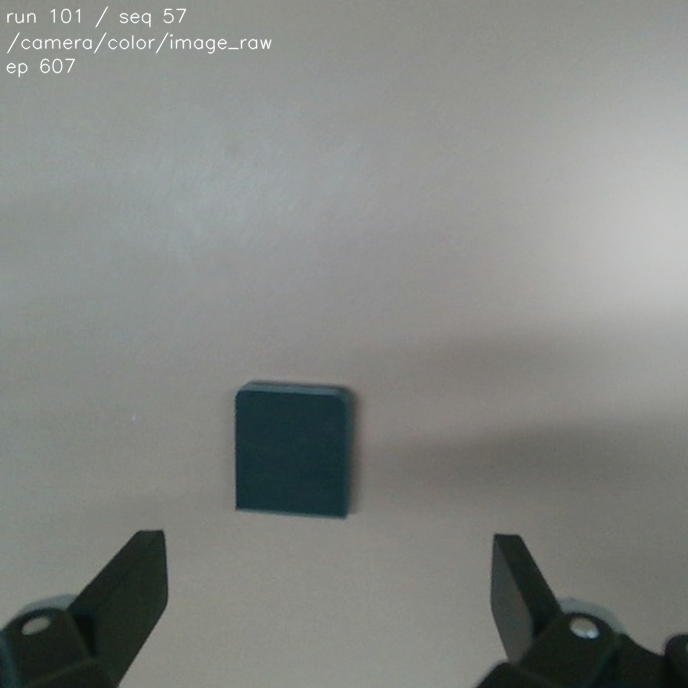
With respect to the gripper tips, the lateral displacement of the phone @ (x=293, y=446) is 3.5cm left.
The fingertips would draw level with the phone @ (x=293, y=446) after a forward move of 17.8cm.
